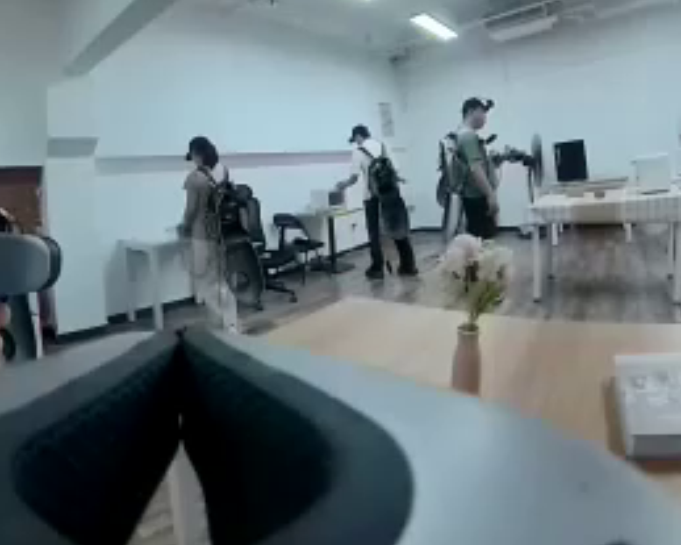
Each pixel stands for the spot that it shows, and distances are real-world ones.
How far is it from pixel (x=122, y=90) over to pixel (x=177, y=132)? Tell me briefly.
They're about 0.63 m apart.

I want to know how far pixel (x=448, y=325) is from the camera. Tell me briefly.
Pixel (x=448, y=325) sits about 1.15 m away.

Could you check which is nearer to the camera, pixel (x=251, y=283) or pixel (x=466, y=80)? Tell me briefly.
Pretty sure it's pixel (x=251, y=283).

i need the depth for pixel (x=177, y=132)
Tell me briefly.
About 3.09 m from the camera.

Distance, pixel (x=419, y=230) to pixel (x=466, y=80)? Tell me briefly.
2.34 m or so.

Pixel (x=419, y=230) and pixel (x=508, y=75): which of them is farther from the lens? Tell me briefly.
Farther: pixel (x=419, y=230)

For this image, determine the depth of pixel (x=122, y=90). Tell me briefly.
Roughly 2.60 m from the viewpoint.

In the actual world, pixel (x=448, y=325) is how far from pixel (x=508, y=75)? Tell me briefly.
That's roughly 5.45 m.

